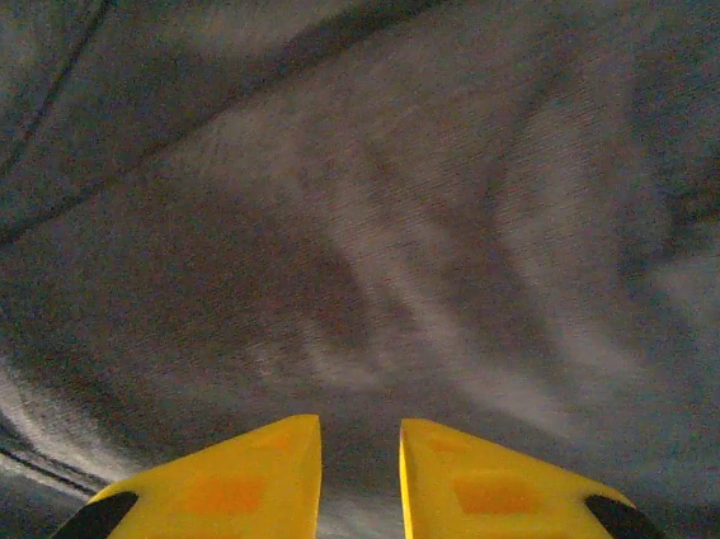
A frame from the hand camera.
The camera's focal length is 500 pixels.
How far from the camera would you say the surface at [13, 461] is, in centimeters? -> approx. 12.8 centimeters
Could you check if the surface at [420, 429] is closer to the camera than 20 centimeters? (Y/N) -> Y
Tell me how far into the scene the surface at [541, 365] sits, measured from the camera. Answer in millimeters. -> approx. 139 millimeters
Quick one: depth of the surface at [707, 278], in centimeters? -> approx. 13.9 centimeters
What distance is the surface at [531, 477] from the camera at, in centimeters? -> approx. 7.0 centimeters
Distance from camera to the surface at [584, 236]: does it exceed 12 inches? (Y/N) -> N
